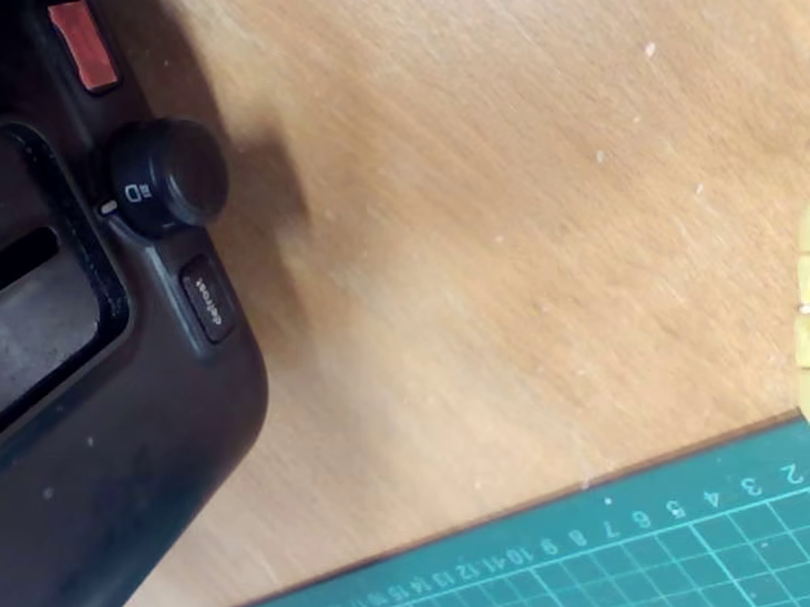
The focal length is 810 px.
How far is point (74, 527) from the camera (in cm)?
24.4
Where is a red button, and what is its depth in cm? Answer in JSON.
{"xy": [83, 43], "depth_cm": 26.2}
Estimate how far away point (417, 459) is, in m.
0.361
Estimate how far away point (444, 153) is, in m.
0.287
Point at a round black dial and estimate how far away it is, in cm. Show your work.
Position in the image: (166, 177)
Endpoints: (112, 189), (223, 160)
Apparent size = √((223 - 112)² + (189 - 160)²) = 115 px
Actual size ≈ 3.7 cm
Distance from the camera = focal length × actual size / apparent size = 810 × 3.7 / 115 = 26.1 cm
